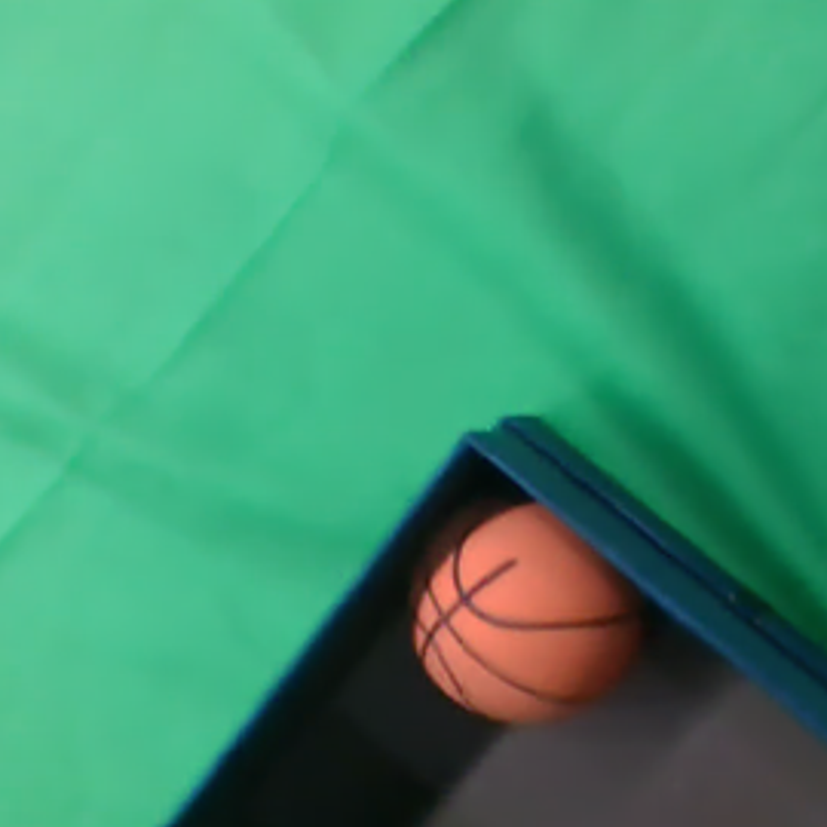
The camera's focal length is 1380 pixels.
Does a 3cm opening suffice to grasp the orange basketball across its width?
No
Work out how far the box is from the camera's viewpoint. Use centimetres. Leave out the unit.
38
How far does the orange basketball lie from the point of view of this shot? Use centimetres. Leave out the unit.
33
